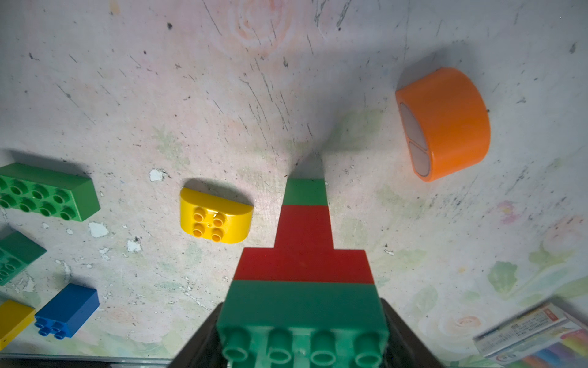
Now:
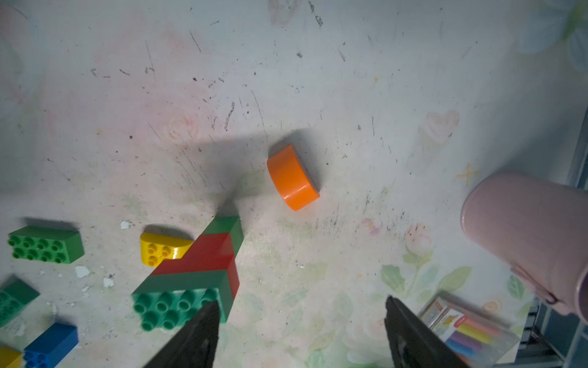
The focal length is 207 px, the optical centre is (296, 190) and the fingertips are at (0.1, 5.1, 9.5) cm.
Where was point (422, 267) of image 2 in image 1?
[547, 269]
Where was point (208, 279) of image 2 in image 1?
[354, 307]
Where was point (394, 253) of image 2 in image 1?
[520, 249]
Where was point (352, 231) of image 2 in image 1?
[478, 216]
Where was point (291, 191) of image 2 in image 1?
[451, 148]
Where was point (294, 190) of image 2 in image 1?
[457, 146]
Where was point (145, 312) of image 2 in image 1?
[245, 358]
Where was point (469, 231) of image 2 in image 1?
out of view
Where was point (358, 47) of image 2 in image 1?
out of view
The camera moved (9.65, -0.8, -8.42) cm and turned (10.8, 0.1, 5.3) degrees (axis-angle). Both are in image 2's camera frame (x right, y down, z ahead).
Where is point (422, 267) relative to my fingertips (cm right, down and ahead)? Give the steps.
Same point in image 1: (547, 269)
Lens distortion: small
Without the rotation = (547, 269) rotated by (-10.8, -0.1, -5.3) degrees = (576, 291)
Disparity in x = 576 - 422 = 154 px
Pixels from centre = 576 - 296 = 280 px
Depth = (focal length * move right - pixels from centre * move ahead) / disparity = (207 * 9.65 - 280 * (-8.42)) / 154 = (1997.55 - (-2357.6)) / 154 = 4355.15 / 154 = 28.3 cm
Right of the camera: about 17.1 cm
Down from the camera: about 9.8 cm
From the fingertips = (right, down, depth) - fingertips = (17.1, 9.8, 28.3) - (0.1, 5.1, 9.5) = (17.0, 4.7, 18.8) cm
Between the fingers? no
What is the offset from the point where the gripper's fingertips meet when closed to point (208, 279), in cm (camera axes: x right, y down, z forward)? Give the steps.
Same point in image 1: (354, 307)
Lens distortion: small
Without the rotation = (354, 307) rotated by (-10.8, -0.1, -5.3) degrees = (376, 358)
Disparity in x = 376 - 208 = 168 px
Pixels from centre = 376 - 296 = 80 px
Depth = (focal length * move right - pixels from centre * move ahead) / disparity = (207 * 9.65 - 80 * (-8.42)) / 168 = (1997.55 - (-673.6)) / 168 = 2671.15 / 168 = 15.9 cm
Right of the camera: about -6.8 cm
Down from the camera: about 6.4 cm
From the fingertips = (right, down, depth) - fingertips = (-6.8, 6.4, 15.9) - (0.1, 5.1, 9.5) = (-6.9, 1.3, 6.4) cm
Between the fingers? no
